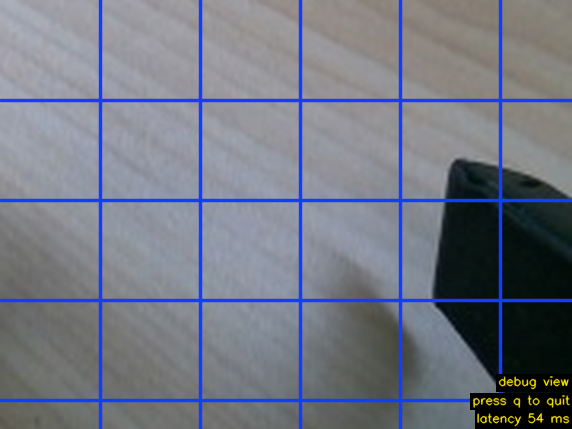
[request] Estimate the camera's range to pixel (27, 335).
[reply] About 10.4 centimeters
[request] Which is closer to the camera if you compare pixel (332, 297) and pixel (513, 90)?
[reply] Pixel (332, 297)
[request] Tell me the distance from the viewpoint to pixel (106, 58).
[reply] About 12.4 centimeters
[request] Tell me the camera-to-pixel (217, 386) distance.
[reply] About 11.0 centimeters
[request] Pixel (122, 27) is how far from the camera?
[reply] About 12.7 centimeters
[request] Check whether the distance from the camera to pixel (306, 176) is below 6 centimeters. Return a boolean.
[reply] False
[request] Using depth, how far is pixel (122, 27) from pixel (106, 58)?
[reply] About 0.8 centimeters
